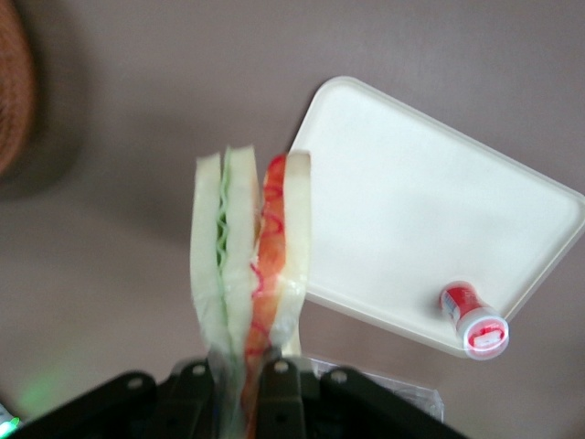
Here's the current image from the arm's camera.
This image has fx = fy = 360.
The z-distance from the camera to the sandwich at (252, 266) is 13.1 cm.
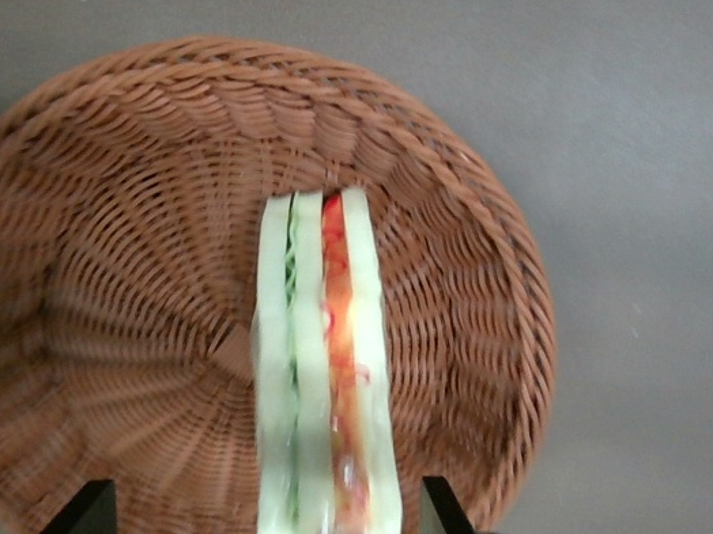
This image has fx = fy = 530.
The z-distance from the camera to the pale wedge at (319, 383) is 19.3 cm.
